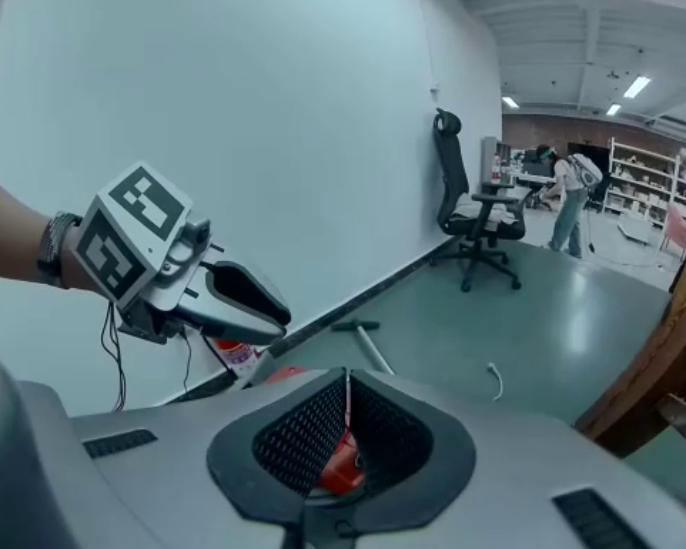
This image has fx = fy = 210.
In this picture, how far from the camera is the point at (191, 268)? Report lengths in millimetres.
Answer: Approx. 169 mm.
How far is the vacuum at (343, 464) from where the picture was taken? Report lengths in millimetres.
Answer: Approx. 312 mm.
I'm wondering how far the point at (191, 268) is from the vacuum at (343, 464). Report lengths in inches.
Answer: Approx. 15.3 in.
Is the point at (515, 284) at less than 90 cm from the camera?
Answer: Nope.
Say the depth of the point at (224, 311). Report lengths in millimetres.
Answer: Approx. 174 mm.
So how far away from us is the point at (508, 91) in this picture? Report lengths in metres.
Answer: Approx. 3.237 m.
